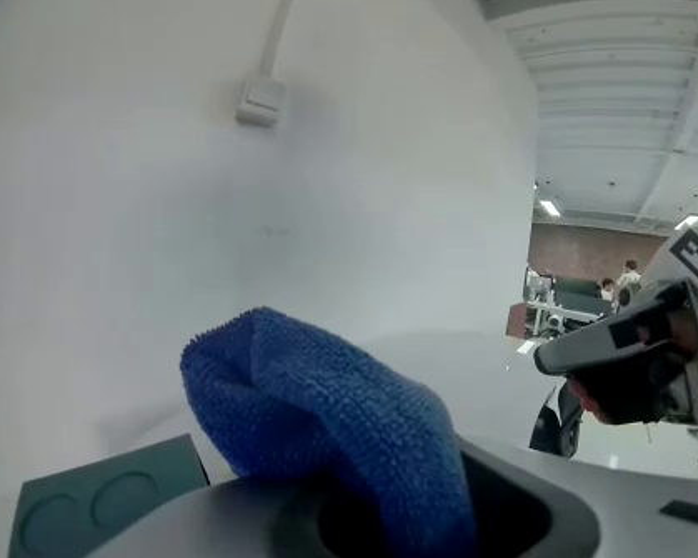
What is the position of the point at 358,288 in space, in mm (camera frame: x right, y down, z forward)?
(27, 28, 713)

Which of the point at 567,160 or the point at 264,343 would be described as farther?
the point at 567,160

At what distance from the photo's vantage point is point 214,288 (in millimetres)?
497

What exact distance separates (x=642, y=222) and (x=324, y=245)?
6017 mm

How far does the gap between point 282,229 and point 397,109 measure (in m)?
0.51

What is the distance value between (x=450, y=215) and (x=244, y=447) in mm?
1022

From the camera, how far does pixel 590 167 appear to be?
219.4 cm

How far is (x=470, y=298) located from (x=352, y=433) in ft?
4.04

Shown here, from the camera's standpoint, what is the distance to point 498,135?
1115 mm

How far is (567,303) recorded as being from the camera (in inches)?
99.46

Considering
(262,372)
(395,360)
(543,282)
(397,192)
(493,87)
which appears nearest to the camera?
(262,372)

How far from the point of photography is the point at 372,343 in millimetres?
743

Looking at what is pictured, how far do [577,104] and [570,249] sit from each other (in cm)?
374.7

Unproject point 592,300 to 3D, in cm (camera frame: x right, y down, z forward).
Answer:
(307.2, 18.6, 224.9)

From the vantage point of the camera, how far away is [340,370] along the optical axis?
0.213 feet

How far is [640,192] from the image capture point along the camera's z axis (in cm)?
206.6

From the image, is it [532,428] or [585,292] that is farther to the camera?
[585,292]

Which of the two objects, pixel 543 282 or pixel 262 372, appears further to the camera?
pixel 543 282

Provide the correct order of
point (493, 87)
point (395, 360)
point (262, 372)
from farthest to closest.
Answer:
point (493, 87) → point (395, 360) → point (262, 372)

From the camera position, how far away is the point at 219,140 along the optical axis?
466 mm

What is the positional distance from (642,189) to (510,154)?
10.606ft

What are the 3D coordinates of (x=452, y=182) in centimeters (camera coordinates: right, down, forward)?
(38.9, -39.6, 92.0)

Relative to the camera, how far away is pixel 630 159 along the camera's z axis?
160.2 centimetres
